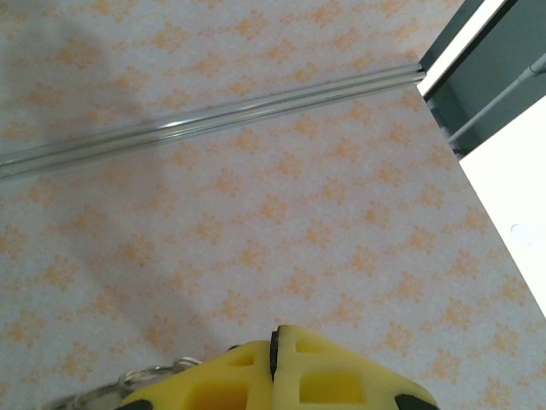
- the spot at 11,193 z-depth (meters): 0.66
- the spot at 545,276 → the spot at 442,90 length (meters): 1.56
- deeper object, the spot at 539,206 vs the spot at 425,237: spot at 539,206
- farther from lens, the spot at 178,323 or the spot at 545,276: spot at 545,276
- the spot at 472,59 observed depth (meters): 2.87
- point-to-point distance the spot at 472,59–the spot at 425,237 (meters): 2.65
